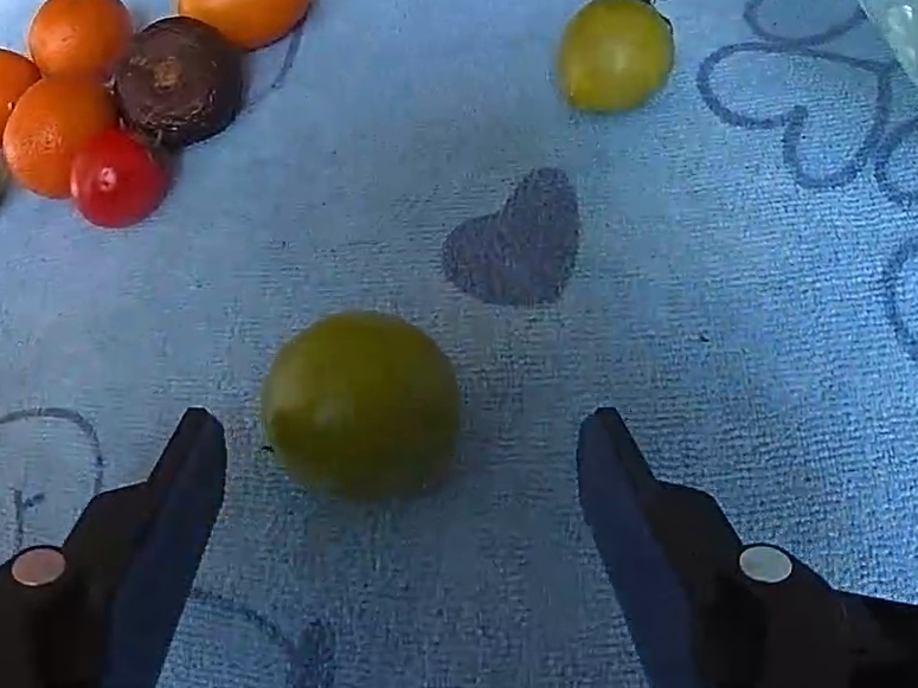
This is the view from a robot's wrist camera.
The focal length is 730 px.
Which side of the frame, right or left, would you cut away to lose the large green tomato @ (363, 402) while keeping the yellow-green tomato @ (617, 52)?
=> left
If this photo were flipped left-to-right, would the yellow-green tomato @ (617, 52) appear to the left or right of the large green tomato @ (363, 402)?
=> left
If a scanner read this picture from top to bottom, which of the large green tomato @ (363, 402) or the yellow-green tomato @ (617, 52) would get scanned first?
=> the yellow-green tomato
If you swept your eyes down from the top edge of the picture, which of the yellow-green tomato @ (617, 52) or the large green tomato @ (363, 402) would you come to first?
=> the yellow-green tomato
